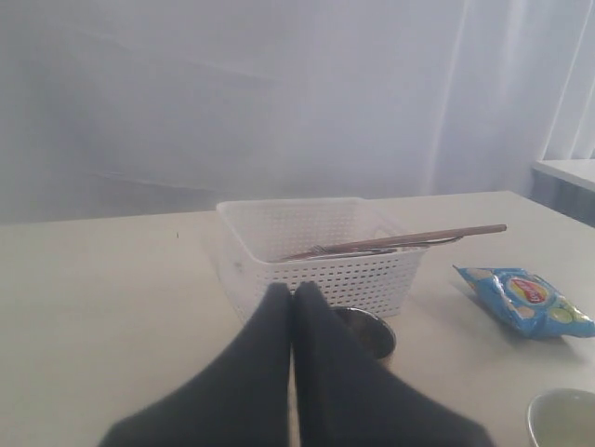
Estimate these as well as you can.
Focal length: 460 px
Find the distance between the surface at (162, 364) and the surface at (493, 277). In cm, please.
Somewhere around 40.4 centimetres.
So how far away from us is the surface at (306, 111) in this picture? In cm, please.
It's 98.3 centimetres away.
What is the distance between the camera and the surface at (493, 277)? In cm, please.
Depth: 57.4 centimetres.
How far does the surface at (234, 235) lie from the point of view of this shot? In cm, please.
I'd say 45.3 centimetres.
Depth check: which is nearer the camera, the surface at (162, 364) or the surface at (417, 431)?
That would be the surface at (417, 431).
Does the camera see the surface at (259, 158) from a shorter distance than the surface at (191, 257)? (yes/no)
no
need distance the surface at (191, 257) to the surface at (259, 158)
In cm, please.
Estimated: 41.9 centimetres.
